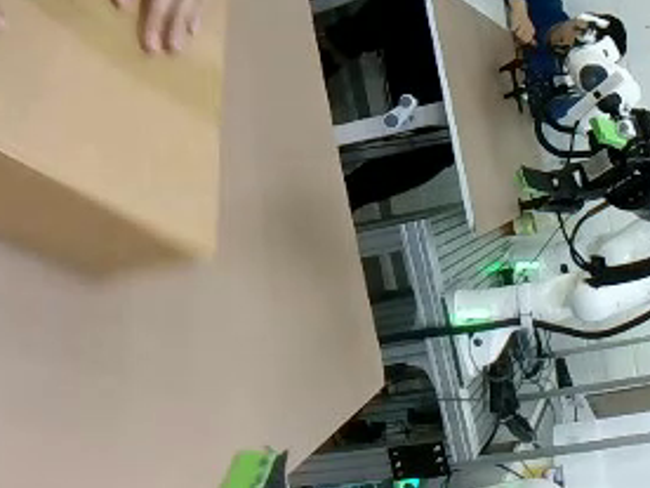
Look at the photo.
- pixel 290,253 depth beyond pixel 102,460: 34.7 cm
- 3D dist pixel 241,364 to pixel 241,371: 0.7 cm
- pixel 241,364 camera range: 83.4 cm
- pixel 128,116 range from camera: 55.8 cm
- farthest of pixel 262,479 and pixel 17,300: pixel 17,300
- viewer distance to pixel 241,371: 83.2 cm
